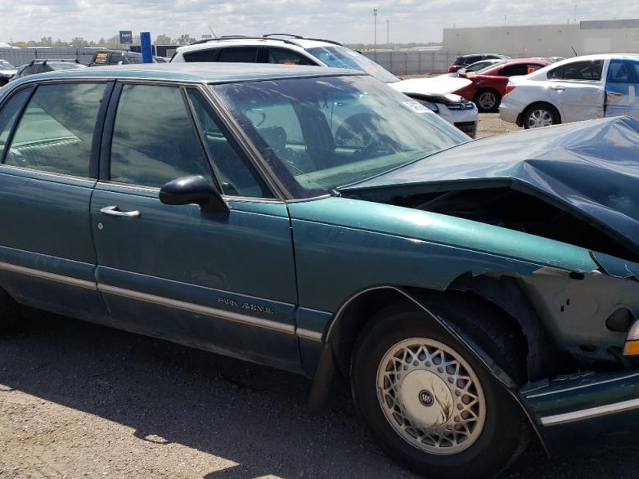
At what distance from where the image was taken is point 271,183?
12.1 ft

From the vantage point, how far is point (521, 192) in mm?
3405

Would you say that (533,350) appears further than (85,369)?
No

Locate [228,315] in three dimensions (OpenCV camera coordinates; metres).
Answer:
(-0.42, 0.35, 3.77)

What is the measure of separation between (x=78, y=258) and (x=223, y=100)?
1.18 m

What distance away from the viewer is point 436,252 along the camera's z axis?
313 centimetres

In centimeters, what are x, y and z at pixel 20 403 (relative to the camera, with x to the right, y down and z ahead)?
(-157, 86, 429)

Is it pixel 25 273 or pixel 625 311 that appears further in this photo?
pixel 25 273

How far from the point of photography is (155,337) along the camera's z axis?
15.2ft

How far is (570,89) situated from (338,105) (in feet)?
36.9

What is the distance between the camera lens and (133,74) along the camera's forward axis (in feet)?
14.2

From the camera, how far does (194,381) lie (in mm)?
4486

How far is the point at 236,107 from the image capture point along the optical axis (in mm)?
3917

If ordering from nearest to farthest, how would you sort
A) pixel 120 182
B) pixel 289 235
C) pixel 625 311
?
pixel 625 311, pixel 289 235, pixel 120 182

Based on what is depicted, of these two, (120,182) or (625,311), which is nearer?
(625,311)

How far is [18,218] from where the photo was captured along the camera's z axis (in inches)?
180

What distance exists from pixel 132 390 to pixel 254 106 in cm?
166

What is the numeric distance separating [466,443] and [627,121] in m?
2.27

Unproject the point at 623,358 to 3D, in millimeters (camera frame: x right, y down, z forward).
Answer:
(1113, 436, 2987)

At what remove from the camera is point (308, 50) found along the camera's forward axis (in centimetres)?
1107

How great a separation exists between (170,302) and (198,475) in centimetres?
87

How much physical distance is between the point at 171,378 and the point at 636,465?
2.43m

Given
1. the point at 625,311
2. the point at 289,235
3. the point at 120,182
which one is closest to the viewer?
the point at 625,311
